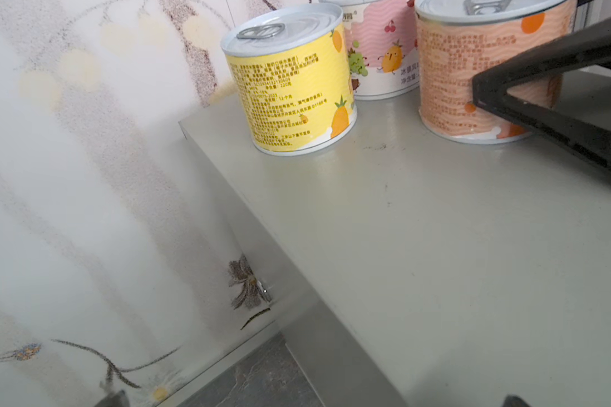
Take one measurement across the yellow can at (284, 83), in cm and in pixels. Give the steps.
True size ~ 6.8 cm
Edge pixels: (240, 99), (349, 62)
Size in pixels = sqrt((349 - 240)**2 + (99 - 62)**2) = 115 px
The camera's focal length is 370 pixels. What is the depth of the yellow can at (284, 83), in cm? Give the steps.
Depth = focal length * true size / size in pixels = 370 * 6.8 / 115 = 21.9 cm
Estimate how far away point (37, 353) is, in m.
0.43
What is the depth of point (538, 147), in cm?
18.6
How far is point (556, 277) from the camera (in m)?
0.13
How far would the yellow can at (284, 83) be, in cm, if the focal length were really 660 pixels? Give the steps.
Depth = focal length * true size / size in pixels = 660 * 6.8 / 115 = 39.0 cm
